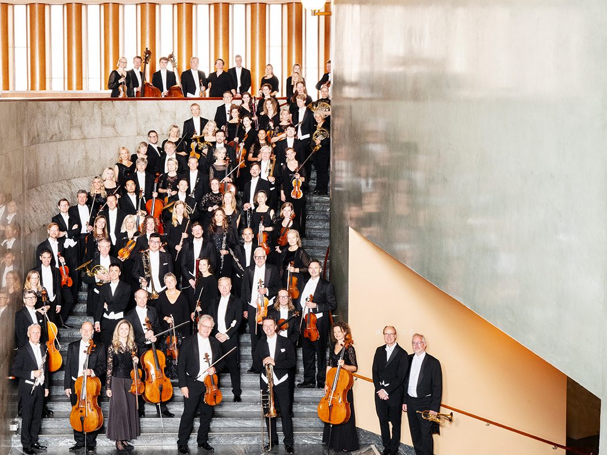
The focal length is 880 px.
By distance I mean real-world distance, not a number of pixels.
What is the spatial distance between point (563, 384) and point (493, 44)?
498 centimetres

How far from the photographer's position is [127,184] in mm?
10707

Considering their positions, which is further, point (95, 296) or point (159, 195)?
point (159, 195)

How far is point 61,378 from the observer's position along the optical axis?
9476 mm

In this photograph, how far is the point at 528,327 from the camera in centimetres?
405

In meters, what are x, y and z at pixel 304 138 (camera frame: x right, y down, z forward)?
(0.01, -1.21, 12.00)

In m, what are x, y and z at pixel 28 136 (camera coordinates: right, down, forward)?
(-3.18, -1.05, 10.16)

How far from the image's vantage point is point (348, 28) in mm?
9376

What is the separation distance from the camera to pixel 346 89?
31.2 feet

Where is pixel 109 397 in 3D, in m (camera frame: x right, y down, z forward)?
(-1.98, 1.73, 8.91)

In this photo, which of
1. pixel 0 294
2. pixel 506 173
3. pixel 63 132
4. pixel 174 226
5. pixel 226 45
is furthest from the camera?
pixel 226 45

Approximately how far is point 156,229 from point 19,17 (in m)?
10.2

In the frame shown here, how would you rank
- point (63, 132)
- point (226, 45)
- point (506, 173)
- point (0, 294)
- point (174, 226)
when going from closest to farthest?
point (506, 173), point (0, 294), point (174, 226), point (63, 132), point (226, 45)

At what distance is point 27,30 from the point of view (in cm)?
1816

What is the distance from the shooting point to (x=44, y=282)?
31.3ft

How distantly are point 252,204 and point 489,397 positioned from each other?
365cm

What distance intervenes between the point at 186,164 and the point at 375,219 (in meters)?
4.44

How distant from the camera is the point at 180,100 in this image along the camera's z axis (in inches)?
538

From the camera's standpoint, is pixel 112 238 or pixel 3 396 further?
pixel 112 238

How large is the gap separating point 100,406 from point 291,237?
269cm

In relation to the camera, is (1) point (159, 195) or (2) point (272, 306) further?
(1) point (159, 195)

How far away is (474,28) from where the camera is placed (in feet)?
16.0

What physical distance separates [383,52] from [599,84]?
4.18 meters
